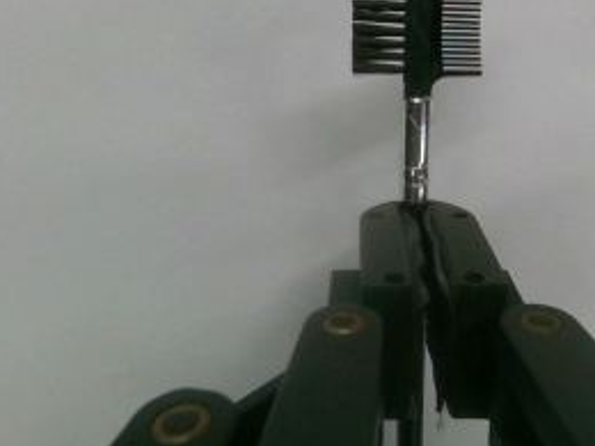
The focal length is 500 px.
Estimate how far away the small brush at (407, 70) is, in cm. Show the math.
Physical span: about 2.2 cm
Edges: (353, 67), (476, 75)
Span in the image = sqrt((476 - 353)^2 + (75 - 67)^2) = 123 px
Distance from the camera = focal length * physical span / span in the image = 500 * 2.2 / 123 = 8.9 cm
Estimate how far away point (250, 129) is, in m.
0.135
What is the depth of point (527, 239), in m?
0.147
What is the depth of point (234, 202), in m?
0.133
